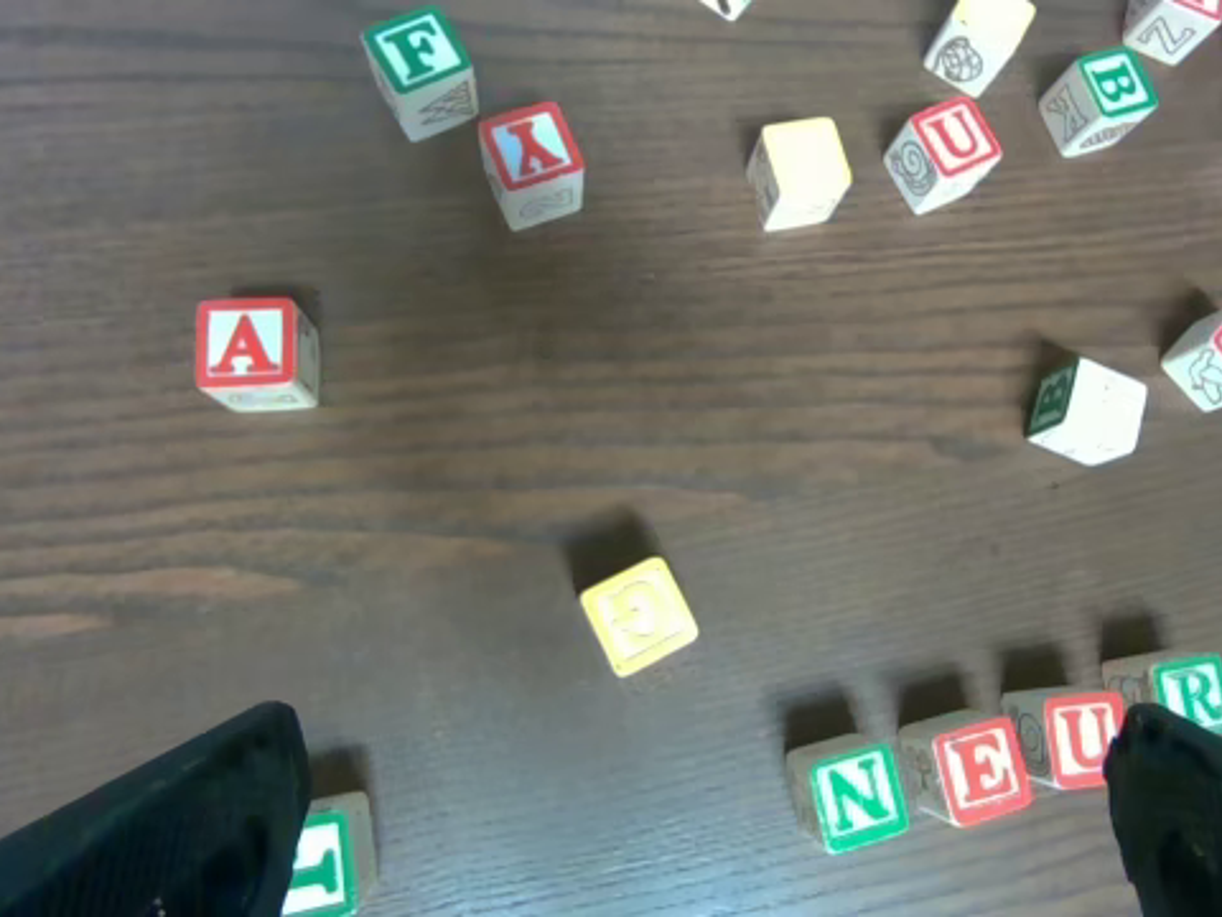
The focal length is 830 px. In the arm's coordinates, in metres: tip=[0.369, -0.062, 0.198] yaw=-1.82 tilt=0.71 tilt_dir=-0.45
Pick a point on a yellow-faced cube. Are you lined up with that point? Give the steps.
Yellow-faced cube: pixel (640, 620)
Where the gripper would land if lowered vertically: (592, 689)
Offset right in the picture ≈ 0.013 m
Offset up in the picture ≈ 0.024 m
Picture right, in the arm's axes = (cos(yaw), sin(yaw)) = (cos(-1.82), sin(-1.82)) = (-0.247, -0.969)
Picture up, in the arm's axes = (-sin(yaw), cos(yaw)) = (0.969, -0.247)
Move = offset right · picture right + offset up · picture up = 0.013 · (-0.247, -0.969) + 0.024 · (0.969, -0.247) = (0.020, -0.019) m
Target = tip + move = (0.369, -0.062) + (0.020, -0.019) = (0.389, -0.081) m
Distance to move = √(0.020² + (-0.019)²) = 0.028 m
Lined up (within 0.02 m)? 0.028 ≥ 0.02, so no
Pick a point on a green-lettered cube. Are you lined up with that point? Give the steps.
Green-lettered cube: pixel (416, 49)
Where the gripper would land if lowered vertically: (592, 689)
Offset right in the picture ≈ -0.075 m
Offset up in the picture ≈ 0.222 m
Picture right, in the arm's axes = (cos(yaw), sin(yaw)) = (cos(-1.82), sin(-1.82)) = (-0.247, -0.969)
Picture up, in the arm's axes = (-sin(yaw), cos(yaw)) = (0.969, -0.247)
Move = offset right · picture right + offset up · picture up = -0.075 · (-0.247, -0.969) + 0.222 · (0.969, -0.247) = (0.234, 0.018) m
Target = tip + move = (0.369, -0.062) + (0.234, 0.018) = (0.603, -0.044) m
Distance to move = √(0.234² + 0.018²) = 0.235 m
Lined up (within 0.02 m)? 0.235 ≥ 0.02, so no
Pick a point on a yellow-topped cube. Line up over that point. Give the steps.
Yellow-topped cube: pixel (800, 174)
Where the gripper would land if lowered vertically: (592, 689)
Offset right in the picture ≈ 0.067 m
Offset up in the picture ≈ 0.188 m
Picture right, in the arm's axes = (cos(yaw), sin(yaw)) = (cos(-1.82), sin(-1.82)) = (-0.247, -0.969)
Picture up, in the arm's axes = (-sin(yaw), cos(yaw)) = (0.969, -0.247)
Move = offset right · picture right + offset up · picture up = 0.067 · (-0.247, -0.969) + 0.188 · (0.969, -0.247) = (0.166, -0.111) m
Target = tip + move = (0.369, -0.062) + (0.166, -0.111) = (0.535, -0.173) m
Distance to move = √(0.166² + (-0.111)²) = 0.200 m
Lined up already (within 0.02 m)? 0.200 ≥ 0.02, so no
